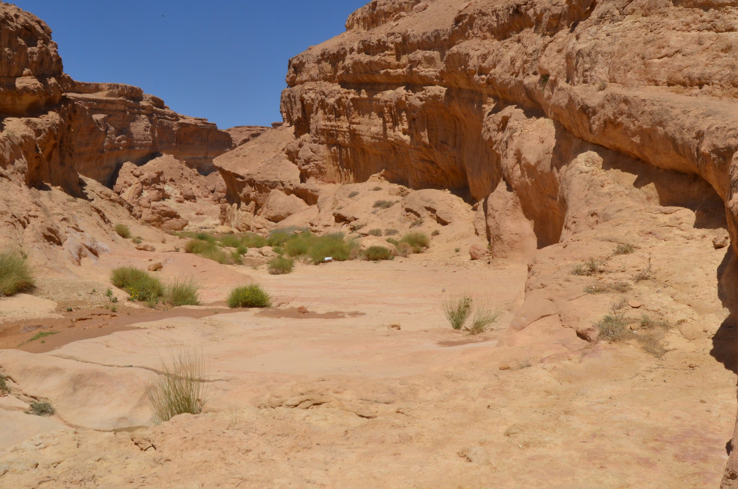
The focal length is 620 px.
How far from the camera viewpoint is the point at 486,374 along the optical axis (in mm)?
5173

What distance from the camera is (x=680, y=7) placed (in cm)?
903

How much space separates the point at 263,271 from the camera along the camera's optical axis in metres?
16.1

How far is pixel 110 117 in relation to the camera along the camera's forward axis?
44.1m

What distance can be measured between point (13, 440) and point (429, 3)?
24802 millimetres

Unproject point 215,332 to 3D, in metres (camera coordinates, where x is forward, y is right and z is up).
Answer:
(7.92, -1.94, -1.12)

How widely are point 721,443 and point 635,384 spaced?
41.9 inches

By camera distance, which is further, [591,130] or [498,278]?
[498,278]

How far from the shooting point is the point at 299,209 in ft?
95.8

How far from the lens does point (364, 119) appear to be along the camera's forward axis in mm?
26601

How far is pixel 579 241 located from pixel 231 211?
2798 cm

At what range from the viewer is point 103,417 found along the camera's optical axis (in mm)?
4702

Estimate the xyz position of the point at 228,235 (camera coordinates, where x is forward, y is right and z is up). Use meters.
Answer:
(25.14, -5.65, 0.35)

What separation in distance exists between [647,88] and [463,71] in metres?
11.6

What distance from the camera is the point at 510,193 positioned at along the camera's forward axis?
15.0m

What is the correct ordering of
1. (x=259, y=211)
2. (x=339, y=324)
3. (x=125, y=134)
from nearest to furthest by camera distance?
(x=339, y=324), (x=259, y=211), (x=125, y=134)

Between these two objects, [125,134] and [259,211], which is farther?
[125,134]

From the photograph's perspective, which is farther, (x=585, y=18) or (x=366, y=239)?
(x=366, y=239)

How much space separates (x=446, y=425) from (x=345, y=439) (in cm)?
71

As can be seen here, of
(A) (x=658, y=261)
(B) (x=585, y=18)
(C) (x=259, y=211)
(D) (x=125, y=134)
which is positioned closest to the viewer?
(A) (x=658, y=261)

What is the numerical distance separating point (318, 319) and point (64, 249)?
6.86 m

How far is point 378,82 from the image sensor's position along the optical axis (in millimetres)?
26108

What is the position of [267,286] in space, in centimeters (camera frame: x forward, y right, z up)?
(1323, -214, -90)
